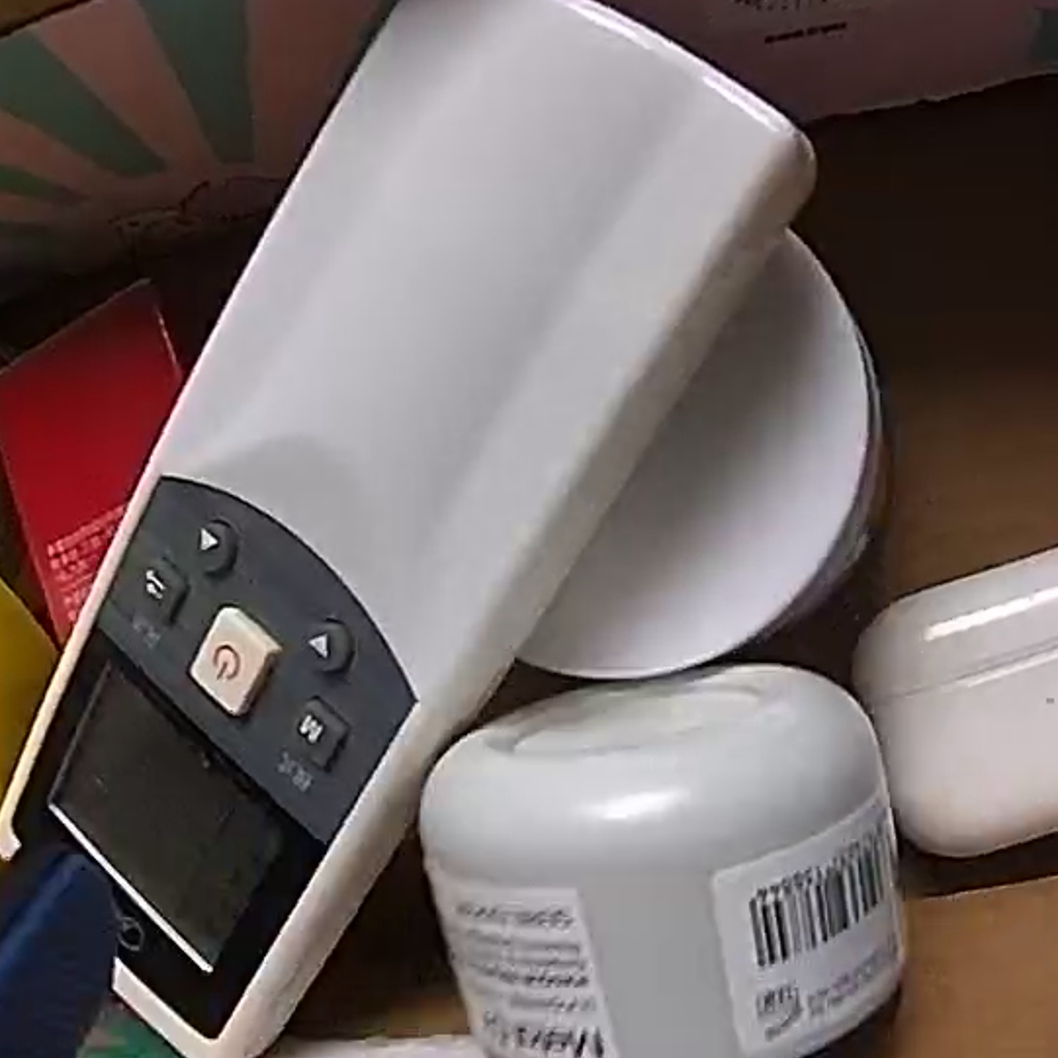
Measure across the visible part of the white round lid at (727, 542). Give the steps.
Actual span: about 5.2 cm
Edge pixels: (643, 677), (860, 332)
Span in the image = sqrt((860 - 643)^2 + (677 - 332)^2) = 408 px
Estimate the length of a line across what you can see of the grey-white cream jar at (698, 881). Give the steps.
Actual span: about 5.5 cm
Edge pixels: (440, 922), (896, 851)
Span in the image = sqrt((896 - 440)^2 + (922 - 851)^2) = 461 px
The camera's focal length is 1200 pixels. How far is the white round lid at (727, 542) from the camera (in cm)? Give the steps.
Depth = focal length * actual span / span in the image = 1200 * 5.2 / 408 = 15.3 cm
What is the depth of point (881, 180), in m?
0.20
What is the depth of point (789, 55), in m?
0.17
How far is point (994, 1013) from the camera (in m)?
0.14
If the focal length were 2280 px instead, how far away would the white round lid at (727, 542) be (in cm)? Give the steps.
Depth = focal length * actual span / span in the image = 2280 * 5.2 / 408 = 29.1 cm
